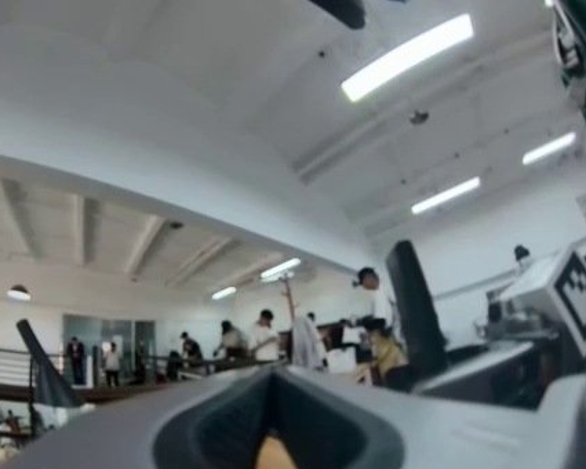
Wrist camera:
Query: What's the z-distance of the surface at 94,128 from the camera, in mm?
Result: 1046 mm
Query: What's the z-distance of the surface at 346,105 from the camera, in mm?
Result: 2522 mm
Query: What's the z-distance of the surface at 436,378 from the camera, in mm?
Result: 99 mm
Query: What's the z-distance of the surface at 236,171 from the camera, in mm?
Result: 2076 mm
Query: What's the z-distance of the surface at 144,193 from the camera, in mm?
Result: 1187 mm
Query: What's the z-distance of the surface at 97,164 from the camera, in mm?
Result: 986 mm
